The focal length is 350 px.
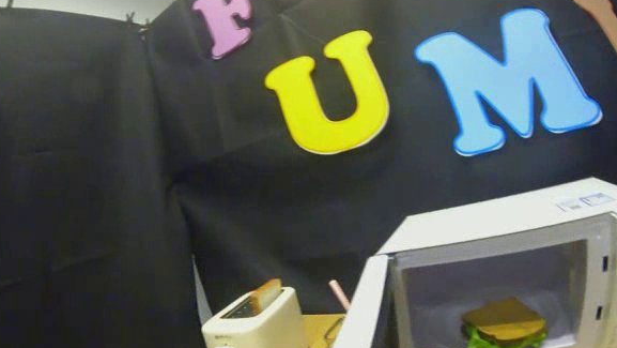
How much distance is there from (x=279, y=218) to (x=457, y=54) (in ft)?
2.131

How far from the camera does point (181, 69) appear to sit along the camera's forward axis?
1.068 meters

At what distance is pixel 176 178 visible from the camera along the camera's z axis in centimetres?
107.3

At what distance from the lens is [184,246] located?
1.001 m

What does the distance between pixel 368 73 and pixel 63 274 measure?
3.048 ft

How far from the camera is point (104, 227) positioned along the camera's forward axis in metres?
0.809

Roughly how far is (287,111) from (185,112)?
0.364 metres

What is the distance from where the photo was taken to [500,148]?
2.157 ft

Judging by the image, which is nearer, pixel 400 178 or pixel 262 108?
pixel 400 178

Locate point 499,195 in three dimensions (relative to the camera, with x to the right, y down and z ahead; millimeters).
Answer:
(409, 31, 663)

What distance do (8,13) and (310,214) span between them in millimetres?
1202

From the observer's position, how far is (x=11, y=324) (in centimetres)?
51.2

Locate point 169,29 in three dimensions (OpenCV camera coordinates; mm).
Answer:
(-449, -617, 1097)

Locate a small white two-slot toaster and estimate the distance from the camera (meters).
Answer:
(255, 339), 0.467 meters

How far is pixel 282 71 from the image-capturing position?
90.3 cm

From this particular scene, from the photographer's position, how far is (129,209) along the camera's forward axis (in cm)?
89.0

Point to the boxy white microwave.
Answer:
[521, 242]

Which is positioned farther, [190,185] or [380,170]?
[190,185]

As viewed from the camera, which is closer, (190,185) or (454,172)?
(454,172)
